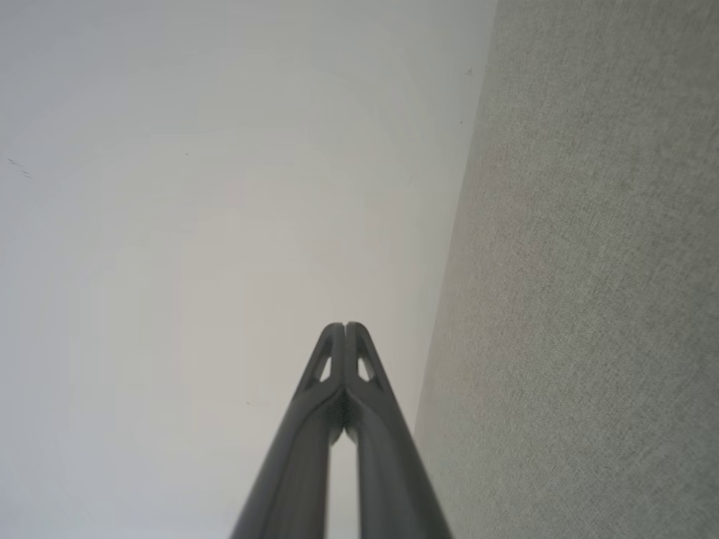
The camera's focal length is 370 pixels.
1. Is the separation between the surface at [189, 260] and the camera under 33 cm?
Nope
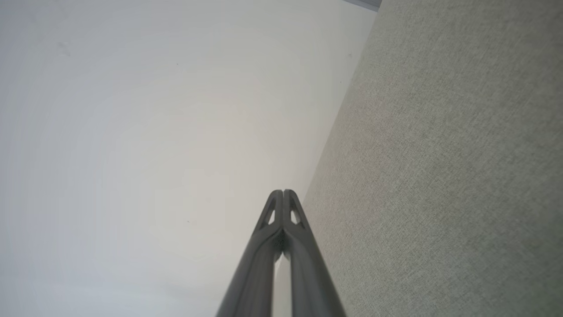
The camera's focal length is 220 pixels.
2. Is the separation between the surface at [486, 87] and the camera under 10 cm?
Nope
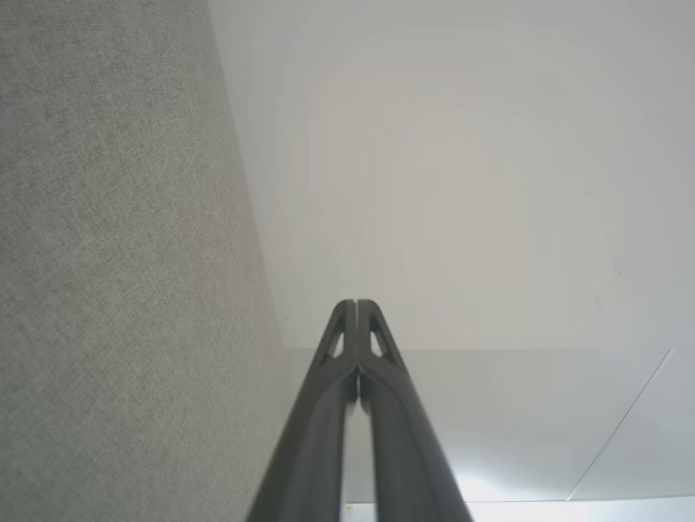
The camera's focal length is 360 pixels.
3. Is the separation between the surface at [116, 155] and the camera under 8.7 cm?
Nope
